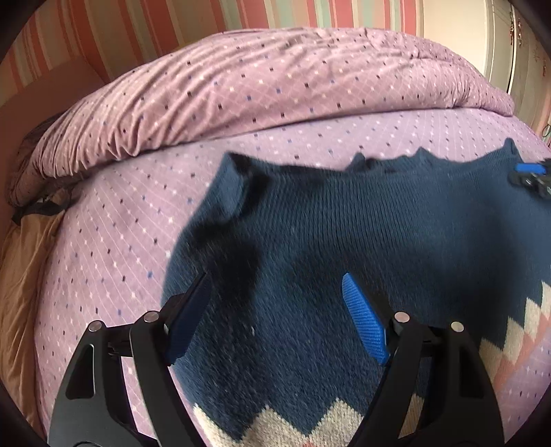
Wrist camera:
Q: Give me the range from the camera to pixel <320, 283>. (Unit: inches)
A: Relative to the camera, pixel <320, 283> sits at a depth of 5.8 inches.
Q: please estimate depth for pixel <302, 340>
(Unit: inches)
A: Pixel <302, 340> is at a depth of 4.9 inches.
Q: Okay, pixel <113, 249> versus pixel <408, 330>: which one's closer to the camera?
A: Depth-wise, of pixel <113, 249> and pixel <408, 330>, the nearer is pixel <408, 330>.
Q: Not the pixel distance, the real one: how far is pixel <302, 340> from pixel <408, 330>? (Unit: inches)
A: The distance separating pixel <302, 340> and pixel <408, 330> is roughly 3.2 inches.
Q: What distance separates pixel <414, 107> from the camera? (Unit: inches)
A: In camera coordinates, pixel <414, 107> has a depth of 14.2 inches.
Q: How far would I have to move to get from pixel <414, 107> to pixel <113, 249> in a straight line? (Unit: inches)
A: A string stretched from pixel <414, 107> to pixel <113, 249> would measure 25.8 inches.
Q: Range to pixel <330, 46>? (Unit: inches)
A: The z-distance from the camera to pixel <330, 46> is 13.9 inches.
